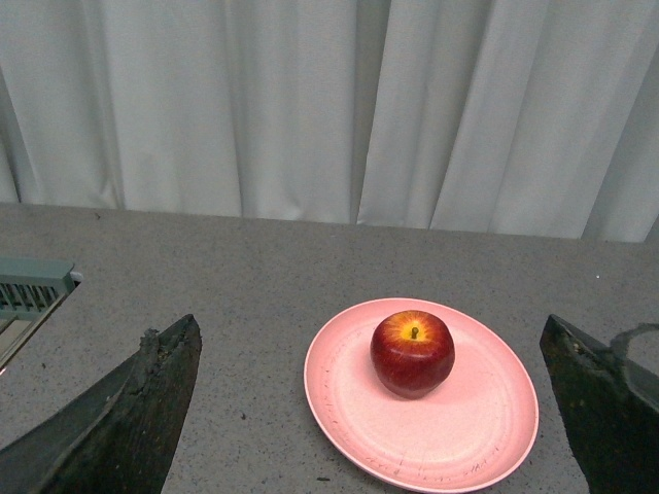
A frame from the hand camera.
### Compared with the apple, is the grey ribbed fixture closer to the camera or farther from it?
Farther.

### Is the apple too wide for a 4 cm grip?
Yes.

### Toward which side of the frame must the grey ribbed fixture be moved to get to the apple? Say left or right.
Right.

